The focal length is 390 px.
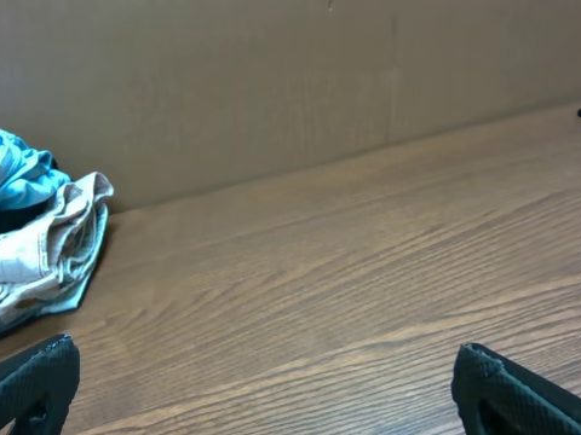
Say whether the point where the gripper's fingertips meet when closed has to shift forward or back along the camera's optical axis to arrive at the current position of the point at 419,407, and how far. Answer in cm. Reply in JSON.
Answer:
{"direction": "forward", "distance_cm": 16.8}

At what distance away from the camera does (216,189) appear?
2.044 feet

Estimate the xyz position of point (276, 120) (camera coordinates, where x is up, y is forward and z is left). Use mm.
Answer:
(148, 597, 22)

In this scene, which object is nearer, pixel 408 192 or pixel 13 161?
pixel 13 161

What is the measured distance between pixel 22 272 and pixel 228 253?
206mm

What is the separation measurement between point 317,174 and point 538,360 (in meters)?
0.400

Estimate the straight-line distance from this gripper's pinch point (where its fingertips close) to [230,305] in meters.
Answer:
0.291

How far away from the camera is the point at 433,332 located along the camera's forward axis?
0.317 metres

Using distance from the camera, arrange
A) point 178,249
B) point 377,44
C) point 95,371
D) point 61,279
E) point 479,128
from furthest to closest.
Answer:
point 479,128 → point 377,44 → point 178,249 → point 61,279 → point 95,371

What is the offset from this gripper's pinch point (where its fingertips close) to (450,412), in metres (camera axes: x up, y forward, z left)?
(-0.093, 0.164, -0.110)

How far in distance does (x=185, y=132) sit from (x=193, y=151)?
0.032m

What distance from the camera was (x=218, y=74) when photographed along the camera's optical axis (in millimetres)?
536

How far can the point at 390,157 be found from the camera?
2.106ft

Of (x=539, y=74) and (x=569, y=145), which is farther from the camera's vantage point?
(x=539, y=74)

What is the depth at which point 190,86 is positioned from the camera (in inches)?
20.97

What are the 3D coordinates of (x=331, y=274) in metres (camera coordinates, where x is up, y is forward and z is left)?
(-0.058, 0.397, -0.040)

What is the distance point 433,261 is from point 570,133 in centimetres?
41.3

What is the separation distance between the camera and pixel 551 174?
521 millimetres

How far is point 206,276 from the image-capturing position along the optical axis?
0.421 meters

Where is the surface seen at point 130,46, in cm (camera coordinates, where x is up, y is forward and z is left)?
(21.7, 48.5, 20.3)

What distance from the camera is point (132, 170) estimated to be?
57.0cm

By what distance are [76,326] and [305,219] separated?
0.930 feet

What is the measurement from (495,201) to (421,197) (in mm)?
83

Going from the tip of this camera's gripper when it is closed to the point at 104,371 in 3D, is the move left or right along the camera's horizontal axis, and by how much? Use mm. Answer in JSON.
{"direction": "left", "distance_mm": 150}

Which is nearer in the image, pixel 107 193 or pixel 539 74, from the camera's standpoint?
pixel 107 193

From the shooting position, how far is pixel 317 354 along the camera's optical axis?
0.312 m

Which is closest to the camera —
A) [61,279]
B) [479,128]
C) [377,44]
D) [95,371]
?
[95,371]
